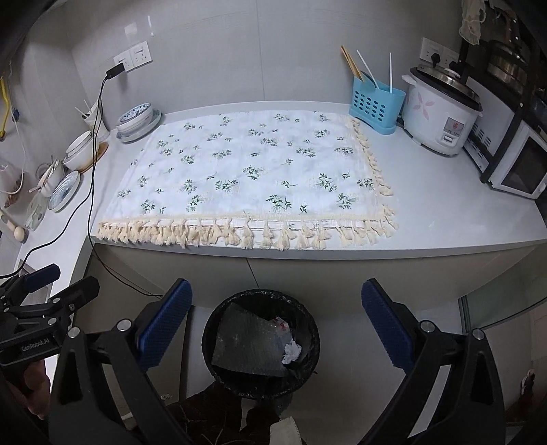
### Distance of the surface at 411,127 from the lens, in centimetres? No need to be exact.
It's about 48 centimetres away.

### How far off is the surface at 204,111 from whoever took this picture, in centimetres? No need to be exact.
63 centimetres, roughly.

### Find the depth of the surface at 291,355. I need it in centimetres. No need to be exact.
It's 52 centimetres away.

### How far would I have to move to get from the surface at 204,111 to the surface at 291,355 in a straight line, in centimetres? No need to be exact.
The distance is about 83 centimetres.

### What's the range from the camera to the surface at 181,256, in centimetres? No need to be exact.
Estimated at 44 centimetres.

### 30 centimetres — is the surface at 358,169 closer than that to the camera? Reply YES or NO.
NO

